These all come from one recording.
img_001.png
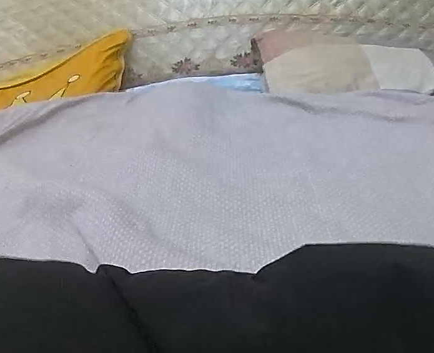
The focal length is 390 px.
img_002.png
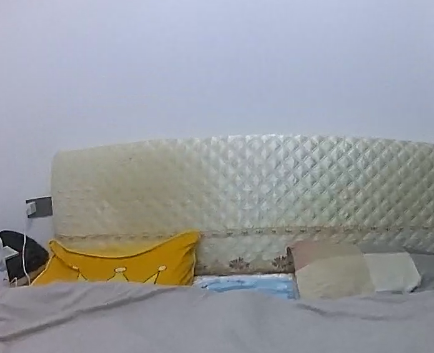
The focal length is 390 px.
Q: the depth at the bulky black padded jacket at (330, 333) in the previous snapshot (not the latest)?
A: Estimated at 0.113m.
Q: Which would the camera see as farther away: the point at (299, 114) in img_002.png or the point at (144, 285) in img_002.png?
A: Farther: the point at (299, 114) in img_002.png
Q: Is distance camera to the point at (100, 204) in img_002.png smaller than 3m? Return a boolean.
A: true
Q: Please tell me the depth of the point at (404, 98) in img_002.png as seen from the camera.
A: 1.441m.
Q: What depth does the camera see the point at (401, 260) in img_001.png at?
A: Approximately 0.127m.
